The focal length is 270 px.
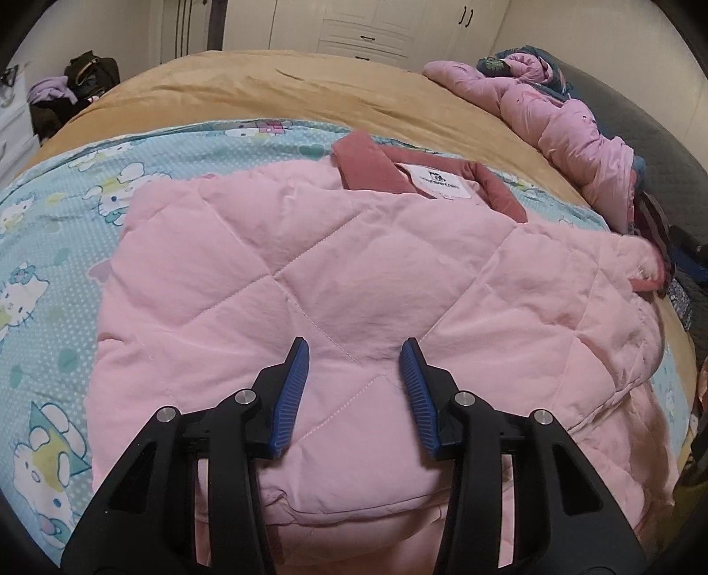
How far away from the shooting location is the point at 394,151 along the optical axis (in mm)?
297

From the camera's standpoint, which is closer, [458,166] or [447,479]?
[447,479]

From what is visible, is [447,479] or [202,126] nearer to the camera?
[447,479]

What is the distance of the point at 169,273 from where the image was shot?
0.11m

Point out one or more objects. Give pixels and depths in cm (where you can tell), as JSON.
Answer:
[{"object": "pink quilted jacket", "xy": [309, 274], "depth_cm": 12.3}, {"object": "tan bed cover", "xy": [309, 89], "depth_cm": 49.2}, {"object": "blue cartoon-print sheet", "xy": [58, 230]}, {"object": "dark pink collar", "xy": [371, 170], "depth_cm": 22.0}, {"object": "dark bag", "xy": [89, 74]}]

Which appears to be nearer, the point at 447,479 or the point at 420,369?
the point at 447,479

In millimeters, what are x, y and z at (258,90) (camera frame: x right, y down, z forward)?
(-195, -392, 432)

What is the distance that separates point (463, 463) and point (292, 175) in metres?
0.22

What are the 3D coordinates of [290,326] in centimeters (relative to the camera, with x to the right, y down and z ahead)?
(-2.7, 1.9, 11.1)

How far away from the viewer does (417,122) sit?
0.47m

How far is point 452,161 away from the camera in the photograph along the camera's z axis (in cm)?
32.0

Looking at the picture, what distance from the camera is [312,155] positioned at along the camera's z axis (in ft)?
0.95

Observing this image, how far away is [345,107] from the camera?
0.43m

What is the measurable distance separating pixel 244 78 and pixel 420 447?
0.78m

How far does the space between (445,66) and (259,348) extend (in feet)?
5.14

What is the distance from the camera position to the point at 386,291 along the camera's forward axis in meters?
0.12

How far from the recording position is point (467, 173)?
31.3cm

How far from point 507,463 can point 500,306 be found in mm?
76
